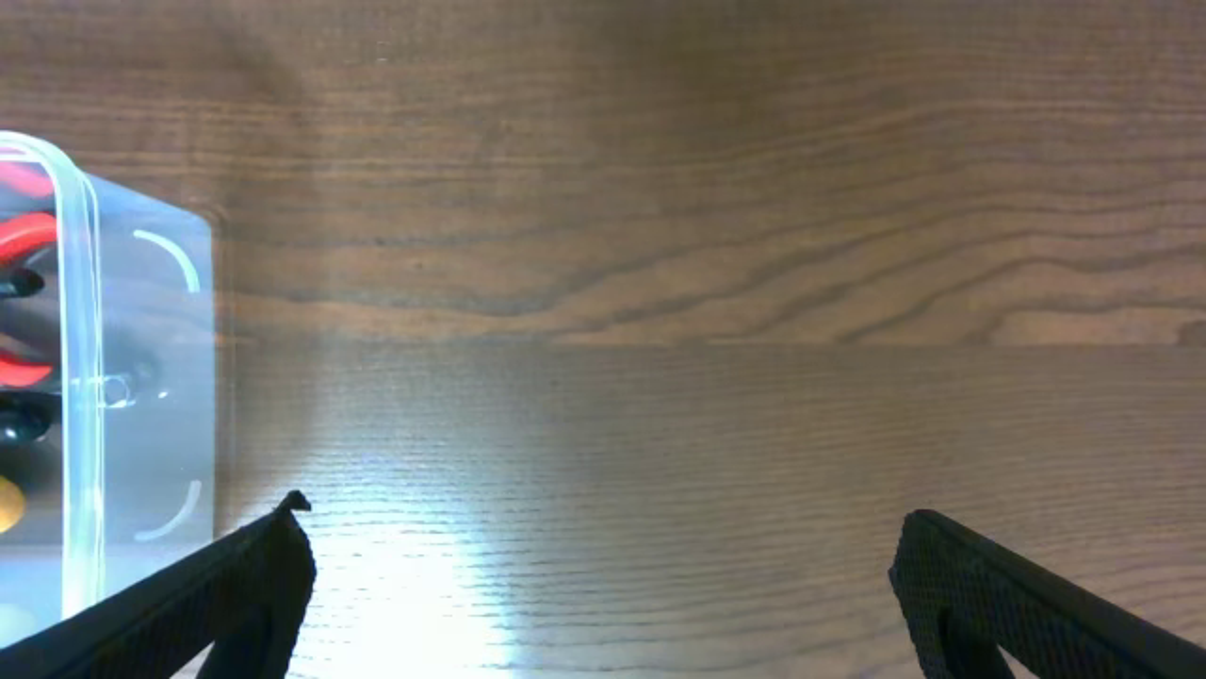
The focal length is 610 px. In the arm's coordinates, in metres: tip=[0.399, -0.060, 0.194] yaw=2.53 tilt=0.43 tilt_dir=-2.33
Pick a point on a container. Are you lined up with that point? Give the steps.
Container: pixel (68, 329)
Where the gripper would land: (571, 408)
Error right in the image ≈ -0.163 m
Error up in the image ≈ 0.036 m
Image right, in the arm's axes = (cos(yaw), sin(yaw)) = (cos(2.53), sin(2.53)) = (-0.819, 0.574)
Image up, in the arm's axes = (-sin(yaw), cos(yaw)) = (-0.574, -0.819)
Move = error right * image right + error up * image up = -0.163 * (-0.819, 0.574) + 0.036 * (-0.574, -0.819) = (0.113, -0.123) m
New position = tip + move = (0.399, -0.060) + (0.113, -0.123) = (0.512, -0.183) m
Length of the move = sqrt(0.113^2 + (-0.123)^2) = 0.167 m
Lined up (within 0.02 m)? 0.167 >= 0.02, so no
